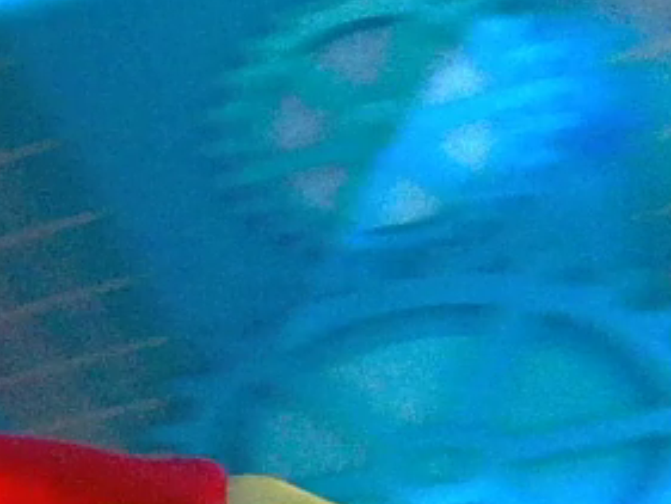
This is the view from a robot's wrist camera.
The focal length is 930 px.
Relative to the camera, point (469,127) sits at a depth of 35 centimeters.
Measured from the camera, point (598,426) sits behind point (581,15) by 14 centimeters.
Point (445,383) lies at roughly 44 centimeters from the camera.
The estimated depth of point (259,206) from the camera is 36 centimeters.
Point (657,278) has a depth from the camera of 40 centimeters.
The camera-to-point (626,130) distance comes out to 35 centimeters.
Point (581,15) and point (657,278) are 13 centimeters apart.
